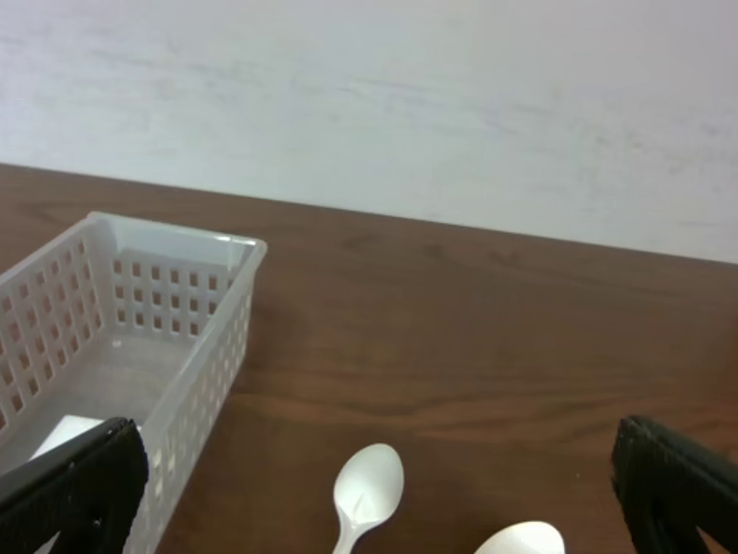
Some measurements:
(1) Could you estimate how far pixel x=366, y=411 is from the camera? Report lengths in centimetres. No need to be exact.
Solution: I'd estimate 34 cm.
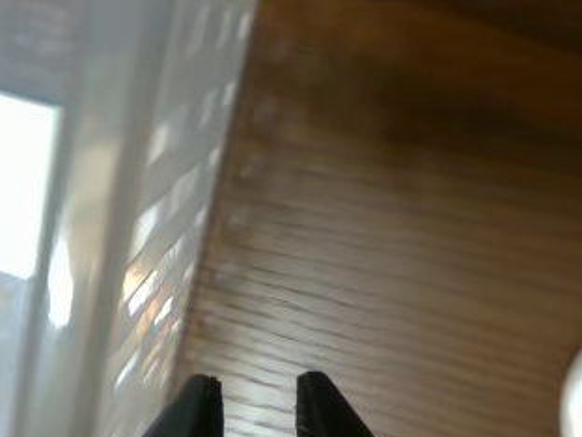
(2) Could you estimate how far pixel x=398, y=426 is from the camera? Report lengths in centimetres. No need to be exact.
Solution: I'd estimate 16 cm.
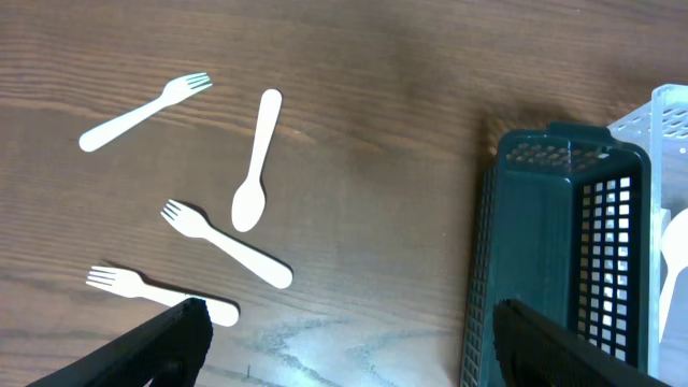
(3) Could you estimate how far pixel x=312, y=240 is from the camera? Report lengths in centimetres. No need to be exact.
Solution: I'd estimate 37 cm.
